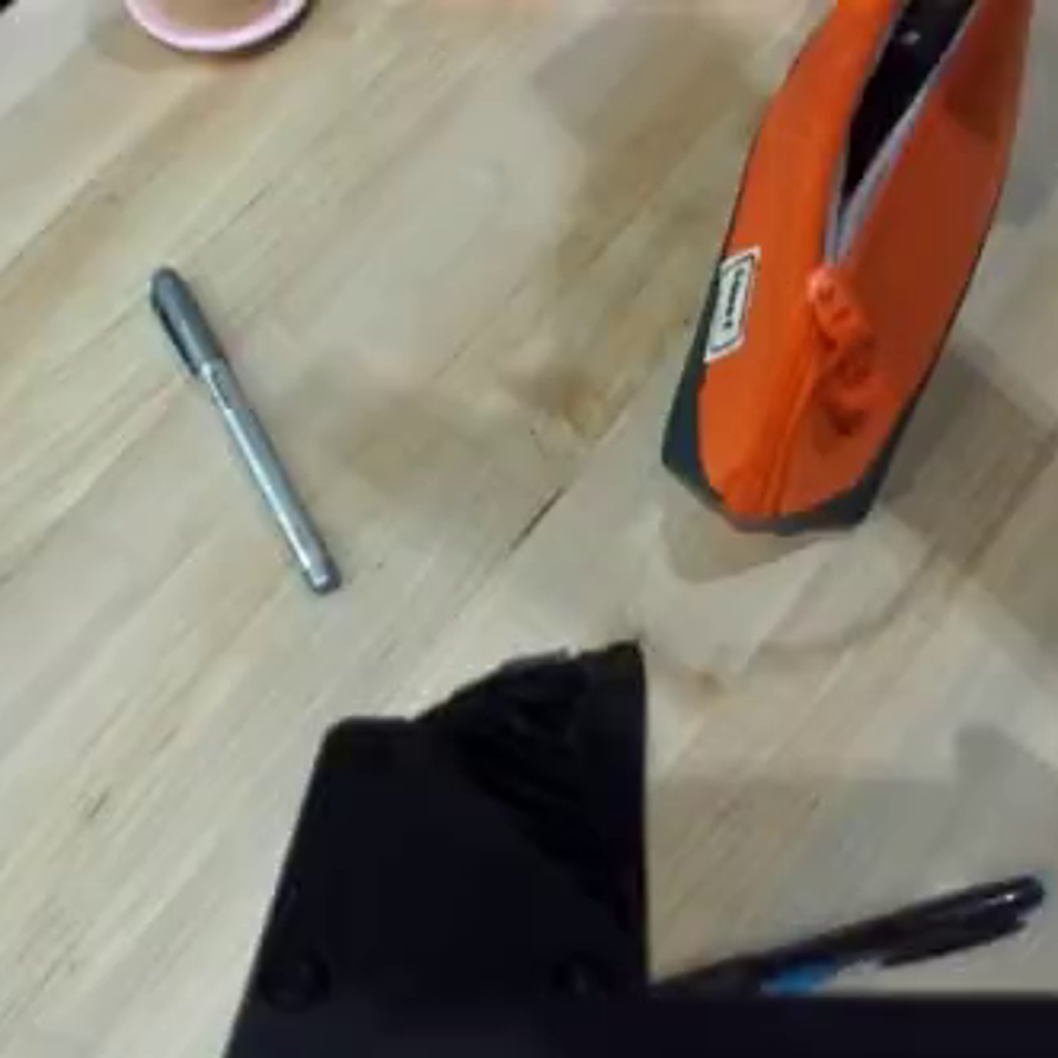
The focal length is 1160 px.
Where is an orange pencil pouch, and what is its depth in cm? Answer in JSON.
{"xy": [874, 174], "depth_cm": 34.3}
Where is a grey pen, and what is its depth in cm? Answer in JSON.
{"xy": [180, 308], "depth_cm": 42.8}
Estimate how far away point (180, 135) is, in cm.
46.2
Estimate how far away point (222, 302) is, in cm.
44.1
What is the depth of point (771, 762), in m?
0.390
